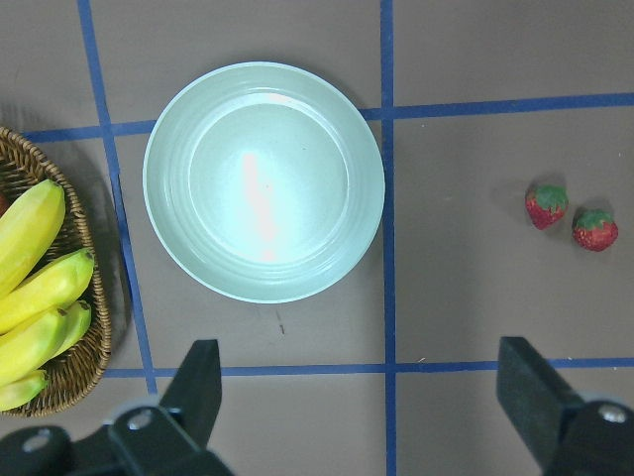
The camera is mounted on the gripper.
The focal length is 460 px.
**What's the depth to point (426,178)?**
The depth is 15.3 inches.

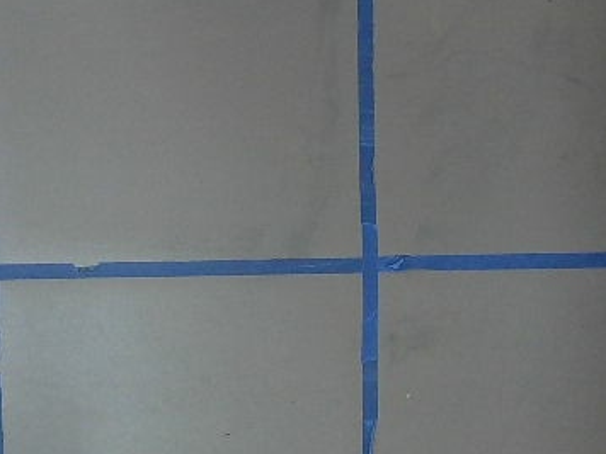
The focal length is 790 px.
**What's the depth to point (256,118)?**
The depth is 19.5 inches.

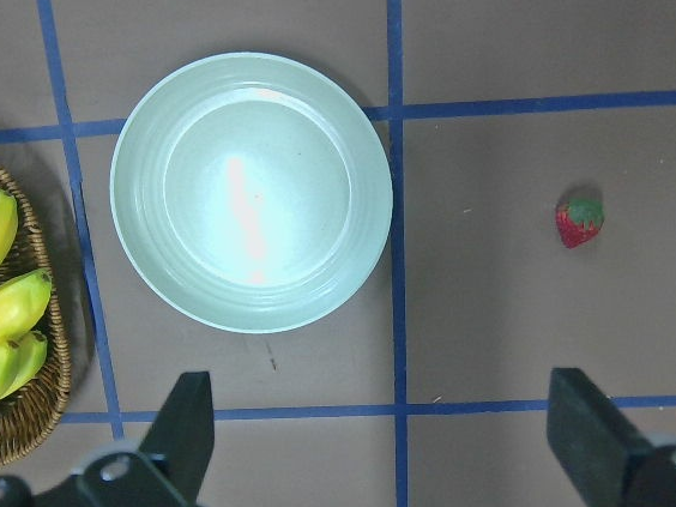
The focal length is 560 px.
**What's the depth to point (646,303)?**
The depth is 16.8 inches.

